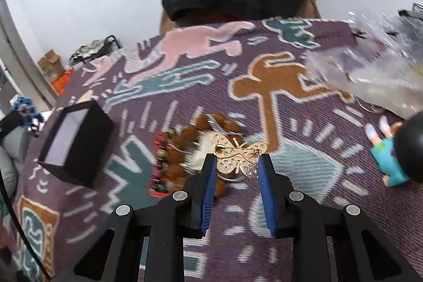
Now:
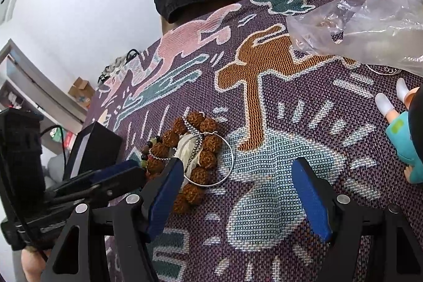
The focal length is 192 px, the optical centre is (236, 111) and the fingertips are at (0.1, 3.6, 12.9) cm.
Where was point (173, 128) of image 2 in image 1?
[195, 124]
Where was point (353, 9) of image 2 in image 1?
[356, 58]
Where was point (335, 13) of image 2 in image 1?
[340, 57]
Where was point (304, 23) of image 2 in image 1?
[318, 60]
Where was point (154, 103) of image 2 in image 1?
[157, 95]
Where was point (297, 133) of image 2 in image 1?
[307, 143]
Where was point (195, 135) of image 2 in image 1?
[218, 133]
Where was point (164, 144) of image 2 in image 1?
[184, 137]
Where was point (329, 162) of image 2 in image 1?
[332, 167]
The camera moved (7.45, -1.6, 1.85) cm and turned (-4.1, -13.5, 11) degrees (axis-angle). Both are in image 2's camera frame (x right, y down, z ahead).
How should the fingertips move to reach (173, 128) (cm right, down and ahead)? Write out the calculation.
Match in image 1: (195, 124)
Lens distortion: small
Corrected for the turn = (195, 124) rotated by (4.1, 13.5, -11) degrees = (242, 113)
Shift in x = 242 - 173 = 69 px
Pixels from centre = 242 - 236 = 6 px
Depth = (focal length * move right - pixels from centre * move ahead) / shift = (192 * 7.45 - 6 * 1.85) / 69 = (1430.4 - 11.1) / 69 = 1419.3 / 69 = 20.6 cm
Right of the camera ~ -7.0 cm
Down from the camera ~ 1.9 cm
From the fingertips = (right, down, depth) - fingertips = (-7.0, 1.9, 20.6) - (0.1, 3.6, 12.9) = (-7.1, -1.7, 7.7) cm
Between the fingers? no
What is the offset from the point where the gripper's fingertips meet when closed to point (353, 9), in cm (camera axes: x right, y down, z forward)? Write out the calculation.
Match in image 1: (356, 58)
Lens distortion: large, but it mostly cancels out here
Corrected for the turn = (356, 58) rotated by (4.1, 13.5, -11) degrees = (418, -2)
Shift in x = 418 - 353 = 65 px
Pixels from centre = 418 - 236 = 182 px
Depth = (focal length * move right - pixels from centre * move ahead) / shift = (192 * 7.45 - 182 * 1.85) / 65 = (1430.4 - 336.7) / 65 = 1093.7 / 65 = 16.8 cm
Right of the camera ~ 13.5 cm
Down from the camera ~ -11.9 cm
From the fingertips = (right, down, depth) - fingertips = (13.5, -11.9, 16.8) - (0.1, 3.6, 12.9) = (13.4, -15.5, 3.9) cm
Between the fingers? no
